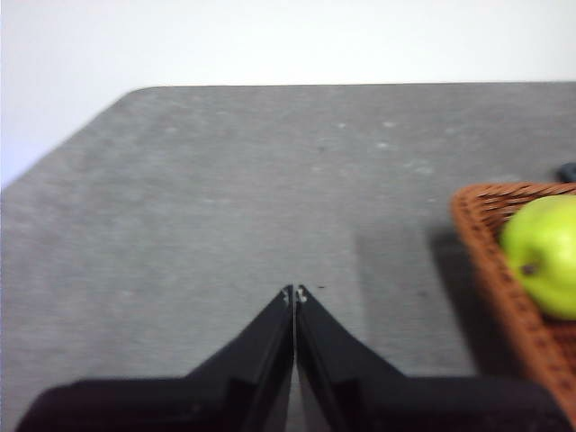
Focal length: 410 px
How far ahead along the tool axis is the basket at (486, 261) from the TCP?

8.8 cm.

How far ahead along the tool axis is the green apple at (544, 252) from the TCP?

8.9 cm.

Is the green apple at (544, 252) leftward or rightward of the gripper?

Right.

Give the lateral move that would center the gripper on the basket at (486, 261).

Right by 10.5 cm.

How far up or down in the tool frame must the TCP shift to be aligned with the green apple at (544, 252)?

Down by 2.6 cm.

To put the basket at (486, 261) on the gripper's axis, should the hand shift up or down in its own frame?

Down.

